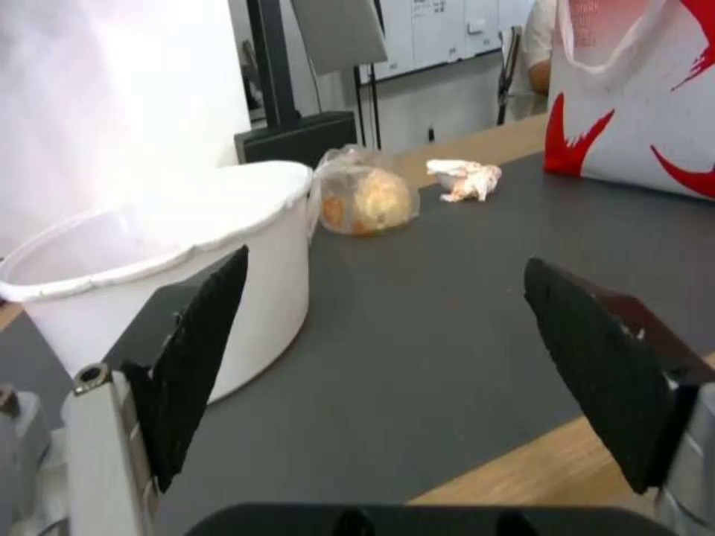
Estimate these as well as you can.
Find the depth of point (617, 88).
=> 385 mm.
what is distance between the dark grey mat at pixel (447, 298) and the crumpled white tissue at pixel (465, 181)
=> 224 mm.
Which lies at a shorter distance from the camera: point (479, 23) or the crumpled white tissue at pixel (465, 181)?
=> The crumpled white tissue at pixel (465, 181).
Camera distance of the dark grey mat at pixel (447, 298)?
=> 316 mm.
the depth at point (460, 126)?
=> 3338 mm.
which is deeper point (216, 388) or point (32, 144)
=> Point (32, 144).
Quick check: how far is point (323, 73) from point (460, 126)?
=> 1831 mm.
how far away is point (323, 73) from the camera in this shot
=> 1920 mm.
